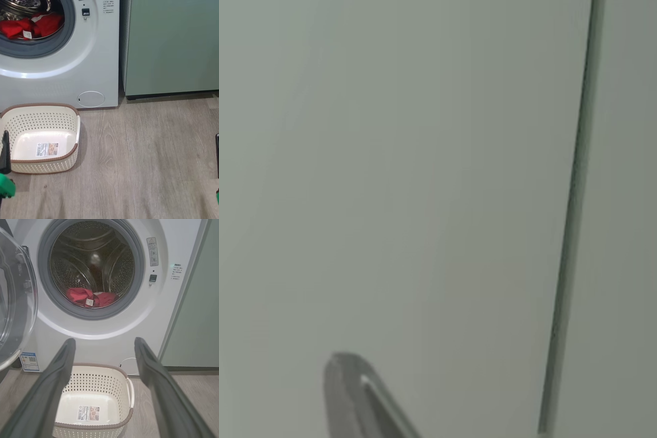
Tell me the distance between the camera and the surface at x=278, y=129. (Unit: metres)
0.559 m
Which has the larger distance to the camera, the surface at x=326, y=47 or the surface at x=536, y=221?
the surface at x=536, y=221
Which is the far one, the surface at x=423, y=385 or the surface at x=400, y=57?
the surface at x=423, y=385
